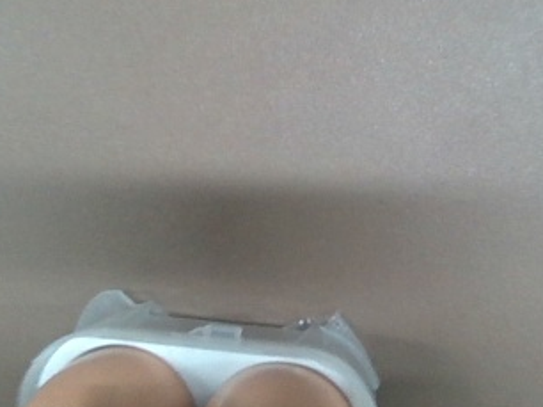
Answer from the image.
If I'm looking through this camera, how far away is the spot at x=439, y=365? Spell it out.
Two hundred thirteen millimetres.
So how far away from us is the spot at x=149, y=397 in this picture? Spell it out.
One hundred eighty-one millimetres.
From the camera, how far is the spot at x=432, y=231? Spell it out.
Two hundred ten millimetres.
What's the depth to the spot at x=531, y=375? Spell it out.
Two hundred nine millimetres.
Guess how far the spot at x=47, y=358 is from the lens. Spell it out.
One hundred ninety-five millimetres.
In this picture, how far from the camera is the spot at x=531, y=365? Spell it out.
Two hundred eight millimetres.
